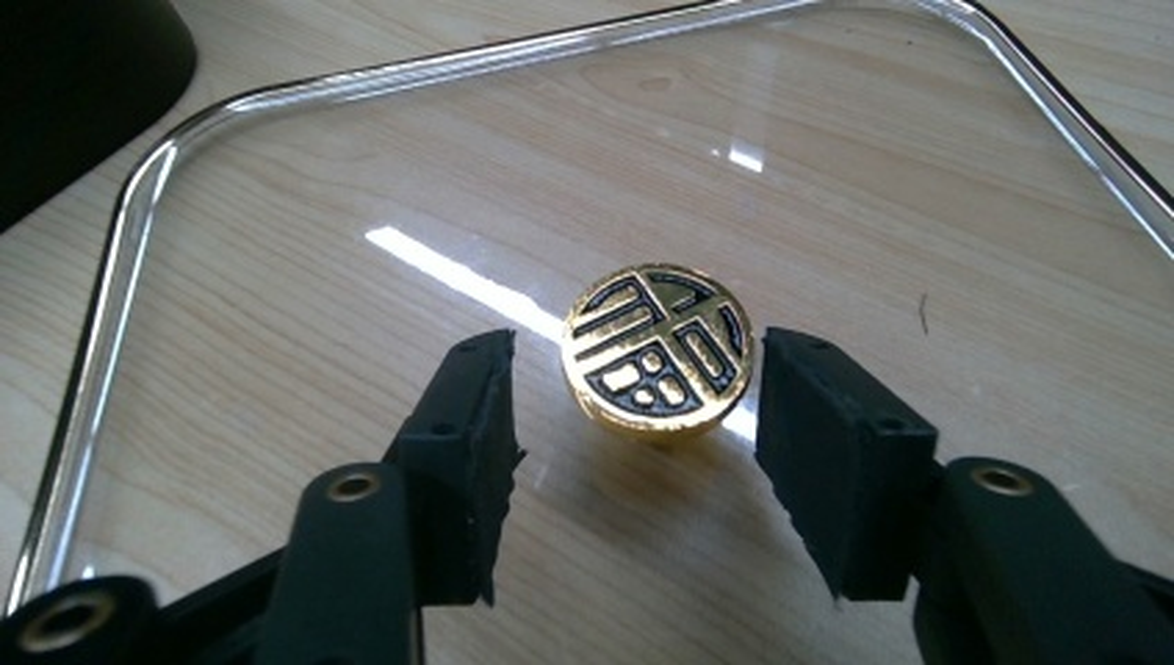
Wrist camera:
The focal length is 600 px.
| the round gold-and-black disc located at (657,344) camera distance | 103 mm |
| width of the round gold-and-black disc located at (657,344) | 32 mm |
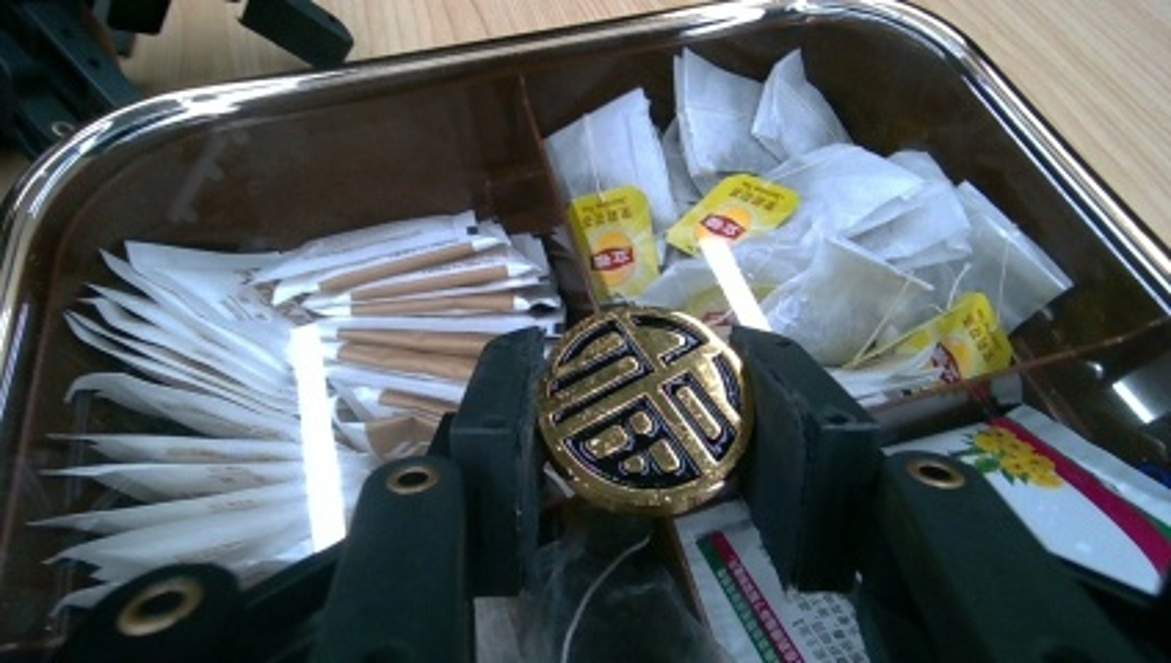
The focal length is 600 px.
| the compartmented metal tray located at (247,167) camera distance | 171 mm |
